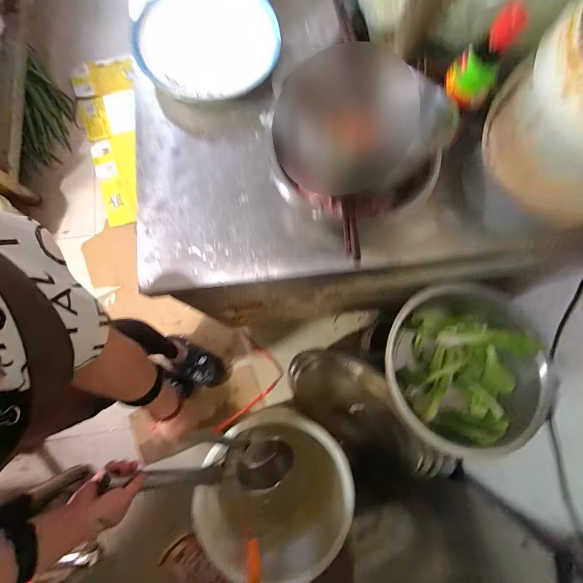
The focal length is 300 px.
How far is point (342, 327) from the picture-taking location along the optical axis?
119.9cm

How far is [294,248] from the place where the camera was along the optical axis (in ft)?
1.57

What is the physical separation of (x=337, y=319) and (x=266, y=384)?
0.37m

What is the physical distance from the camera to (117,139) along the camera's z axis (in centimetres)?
137.2

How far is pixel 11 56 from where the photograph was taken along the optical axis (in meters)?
1.31

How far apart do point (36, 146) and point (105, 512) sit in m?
1.56

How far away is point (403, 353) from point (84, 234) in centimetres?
134.0

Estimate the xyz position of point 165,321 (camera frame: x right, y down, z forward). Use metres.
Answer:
(-0.509, 0.123, 1.214)

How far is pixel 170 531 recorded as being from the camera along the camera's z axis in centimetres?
67.2

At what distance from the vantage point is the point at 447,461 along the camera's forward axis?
0.98 metres

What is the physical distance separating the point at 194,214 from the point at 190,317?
2.721ft

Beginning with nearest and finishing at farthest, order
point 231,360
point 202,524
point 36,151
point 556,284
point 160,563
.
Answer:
point 160,563 < point 556,284 < point 202,524 < point 231,360 < point 36,151

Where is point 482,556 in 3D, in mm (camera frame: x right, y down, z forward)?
(385, 535, 607)

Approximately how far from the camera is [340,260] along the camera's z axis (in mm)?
474

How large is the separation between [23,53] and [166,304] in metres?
1.31

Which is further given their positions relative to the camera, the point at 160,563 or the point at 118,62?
the point at 118,62

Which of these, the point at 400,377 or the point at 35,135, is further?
the point at 35,135

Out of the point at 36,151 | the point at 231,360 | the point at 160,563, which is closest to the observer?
the point at 160,563

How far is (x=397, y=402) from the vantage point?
2.097 ft

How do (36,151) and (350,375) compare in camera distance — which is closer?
(350,375)

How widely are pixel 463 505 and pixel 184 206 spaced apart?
958 millimetres

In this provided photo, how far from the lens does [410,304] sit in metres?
0.66

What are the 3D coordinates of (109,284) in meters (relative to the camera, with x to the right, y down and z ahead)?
(-0.747, -0.028, 1.230)
